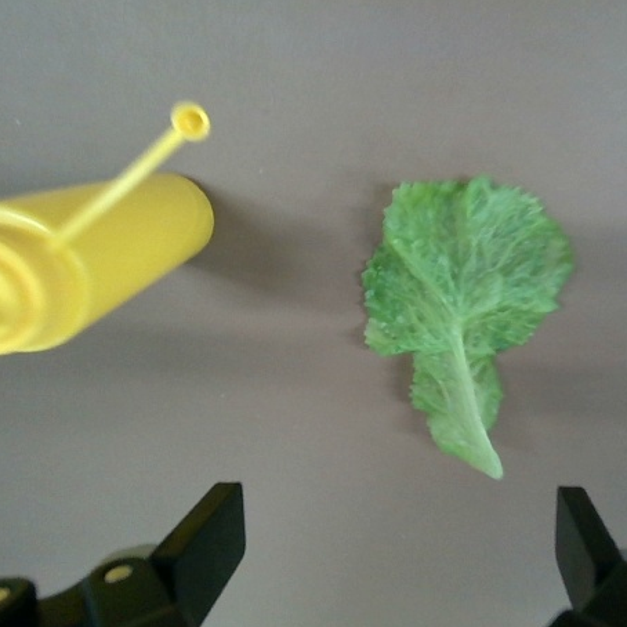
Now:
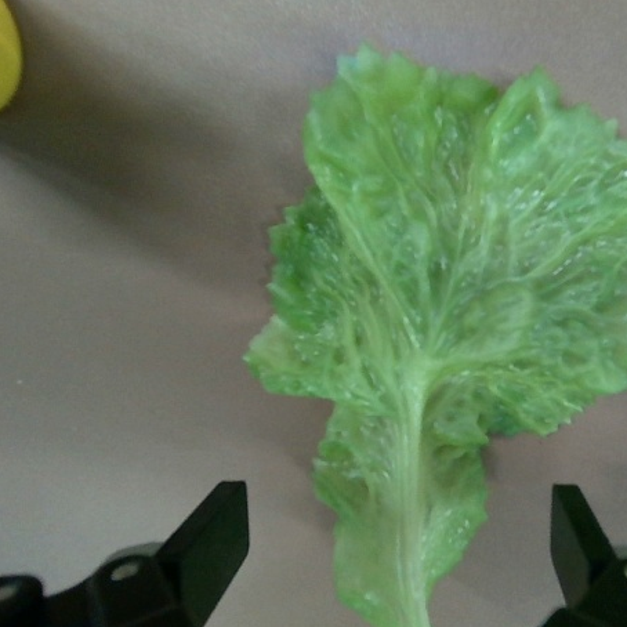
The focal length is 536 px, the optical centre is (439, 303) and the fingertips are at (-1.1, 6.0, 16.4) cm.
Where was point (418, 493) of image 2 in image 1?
[470, 384]
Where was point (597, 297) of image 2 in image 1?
[530, 269]
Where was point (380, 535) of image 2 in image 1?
[456, 412]
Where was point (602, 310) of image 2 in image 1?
[534, 274]
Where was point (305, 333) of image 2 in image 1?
[389, 323]
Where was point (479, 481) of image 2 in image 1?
[495, 376]
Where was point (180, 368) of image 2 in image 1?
[319, 361]
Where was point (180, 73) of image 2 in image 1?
[299, 208]
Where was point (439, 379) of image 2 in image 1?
[465, 326]
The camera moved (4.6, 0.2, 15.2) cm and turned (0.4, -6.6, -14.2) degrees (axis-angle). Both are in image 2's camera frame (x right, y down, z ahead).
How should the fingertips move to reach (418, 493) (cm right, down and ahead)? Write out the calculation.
Match in image 1: (470, 384)
Lens distortion: small
With the camera's turn undone = (470, 384) rotated by (-0.4, 6.6, 14.2) degrees = (510, 402)
Parallax in x = 510 - 418 = 92 px
Pixels from centre = 510 - 439 = 71 px
Depth = (focal length * move right - pixels from centre * move ahead) / parallax = (536 * 4.6 - 71 * 15.2) / 92 = (2465.6 - 1079.2) / 92 = 1386.4 / 92 = 15.1 cm
Right of the camera = (x - centre x) * depth / focal length = (418 - 439) * 15.1 / 536 = -0.6 cm
Down from the camera = (y - centre y) * depth / focal length = (493 - 303) * 15.1 / 536 = 5.4 cm
Offset = (right, down, depth) - fingertips = (-0.6, 5.4, 15.1) - (-1.1, 6.0, 16.4) = (0.5, -0.6, -1.3) cm
Between the fingers? yes
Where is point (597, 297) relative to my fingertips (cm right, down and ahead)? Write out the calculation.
Match in image 1: (530, 269)
Lens distortion: small
With the camera's turn undone = (530, 269) rotated by (-0.4, 6.6, 14.2) degrees = (600, 304)
Parallax in y = 304 - 297 = 7 px, too small to triangulate
Depth by eye ~ 14.6 cm
Right of the camera = (x - centre x) * depth / focal length = (597 - 439) * 14.6 / 536 = 4.3 cm
Down from the camera = (y - centre y) * depth / focal length = (297 - 303) * 14.6 / 536 = -0.2 cm
Offset = (right, down, depth) - fingertips = (4.3, -0.2, 14.6) - (-1.1, 6.0, 16.4) = (5.4, -6.2, -1.8) cm
Between the fingers? no
